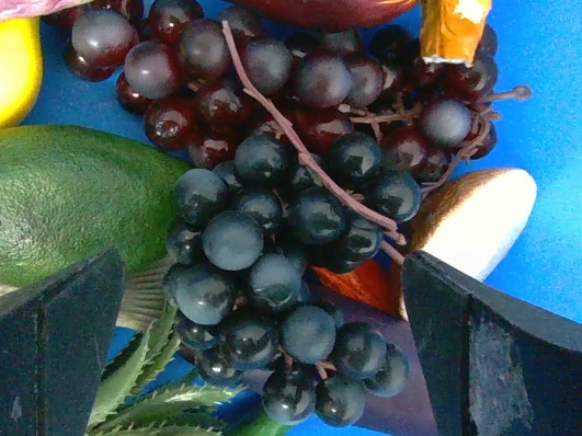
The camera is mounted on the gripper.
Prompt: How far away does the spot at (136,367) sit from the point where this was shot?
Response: 0.172 m

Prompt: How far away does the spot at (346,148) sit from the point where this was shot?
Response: 0.162 m

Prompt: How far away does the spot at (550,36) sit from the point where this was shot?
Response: 0.186 m

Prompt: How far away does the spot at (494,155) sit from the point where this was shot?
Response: 0.213 m

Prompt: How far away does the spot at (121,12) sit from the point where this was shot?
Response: 0.175 m

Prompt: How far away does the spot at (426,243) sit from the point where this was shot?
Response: 0.183 m

